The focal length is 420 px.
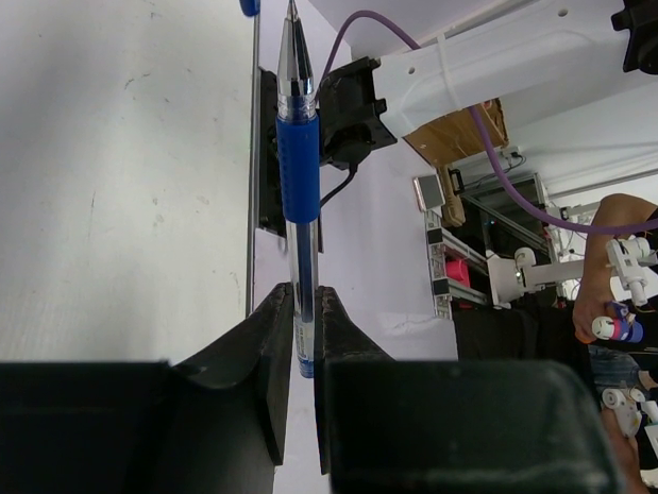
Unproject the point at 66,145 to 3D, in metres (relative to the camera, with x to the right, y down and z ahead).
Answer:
(-0.188, -0.073, 0.292)

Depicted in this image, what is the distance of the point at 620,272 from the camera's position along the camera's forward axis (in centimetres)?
84.6

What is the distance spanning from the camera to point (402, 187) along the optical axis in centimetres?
81.1

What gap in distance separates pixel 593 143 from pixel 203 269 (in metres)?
2.75

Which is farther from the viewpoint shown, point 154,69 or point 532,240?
point 532,240

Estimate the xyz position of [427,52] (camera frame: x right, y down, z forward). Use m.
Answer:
(0.088, -0.174, 0.373)

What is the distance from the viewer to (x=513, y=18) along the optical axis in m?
0.34

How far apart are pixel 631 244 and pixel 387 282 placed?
58.1 cm

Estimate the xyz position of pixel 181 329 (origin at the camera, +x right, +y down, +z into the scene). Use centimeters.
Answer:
(-12.1, 6.8, 34.0)

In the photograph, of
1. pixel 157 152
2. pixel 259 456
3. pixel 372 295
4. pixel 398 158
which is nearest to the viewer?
pixel 259 456

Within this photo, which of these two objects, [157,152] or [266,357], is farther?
[157,152]

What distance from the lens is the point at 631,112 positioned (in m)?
2.23

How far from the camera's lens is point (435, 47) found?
0.37 metres

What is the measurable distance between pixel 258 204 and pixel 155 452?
0.42 meters

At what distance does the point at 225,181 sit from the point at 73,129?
0.478 feet

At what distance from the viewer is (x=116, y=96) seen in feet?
1.10

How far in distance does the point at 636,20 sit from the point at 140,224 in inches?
15.53

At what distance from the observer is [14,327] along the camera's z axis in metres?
0.24

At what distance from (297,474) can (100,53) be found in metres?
0.42

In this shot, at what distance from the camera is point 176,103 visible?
0.39 meters

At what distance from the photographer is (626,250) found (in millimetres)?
871

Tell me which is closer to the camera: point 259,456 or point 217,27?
point 259,456

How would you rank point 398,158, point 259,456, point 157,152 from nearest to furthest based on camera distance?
1. point 259,456
2. point 157,152
3. point 398,158
